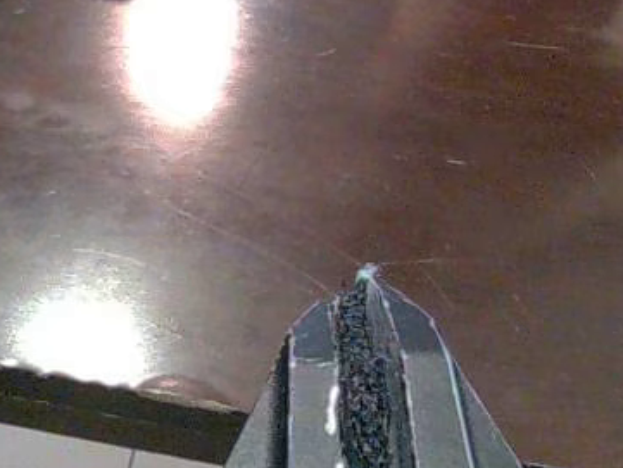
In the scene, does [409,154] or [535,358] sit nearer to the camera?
[535,358]

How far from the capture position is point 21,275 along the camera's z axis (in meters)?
0.21

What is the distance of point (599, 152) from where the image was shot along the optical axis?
315 mm

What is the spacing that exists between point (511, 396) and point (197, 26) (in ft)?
0.71

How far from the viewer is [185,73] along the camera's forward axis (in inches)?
11.86

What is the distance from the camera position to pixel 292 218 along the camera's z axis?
0.25 meters

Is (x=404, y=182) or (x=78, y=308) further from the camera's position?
(x=404, y=182)

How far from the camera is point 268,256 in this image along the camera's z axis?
239 mm

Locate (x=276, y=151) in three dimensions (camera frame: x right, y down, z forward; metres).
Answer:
(-0.014, -0.033, 0.277)

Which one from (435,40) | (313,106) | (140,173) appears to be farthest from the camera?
(435,40)

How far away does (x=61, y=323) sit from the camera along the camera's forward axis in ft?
0.67

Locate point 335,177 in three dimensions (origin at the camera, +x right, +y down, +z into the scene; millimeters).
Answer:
(9, -22, 273)

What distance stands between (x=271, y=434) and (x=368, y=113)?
0.24 meters

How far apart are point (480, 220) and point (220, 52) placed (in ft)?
0.45

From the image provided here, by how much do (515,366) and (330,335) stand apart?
152mm

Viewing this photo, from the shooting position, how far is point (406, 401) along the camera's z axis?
0.08 m

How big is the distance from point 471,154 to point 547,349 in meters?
0.10

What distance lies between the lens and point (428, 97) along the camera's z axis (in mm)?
322

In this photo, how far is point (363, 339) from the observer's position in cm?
9.1

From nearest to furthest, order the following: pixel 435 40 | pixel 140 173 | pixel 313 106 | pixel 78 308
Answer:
pixel 78 308
pixel 140 173
pixel 313 106
pixel 435 40

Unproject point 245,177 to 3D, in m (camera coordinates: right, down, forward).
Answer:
(-0.025, -0.022, 0.263)

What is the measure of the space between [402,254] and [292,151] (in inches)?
2.47

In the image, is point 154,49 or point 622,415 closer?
point 622,415
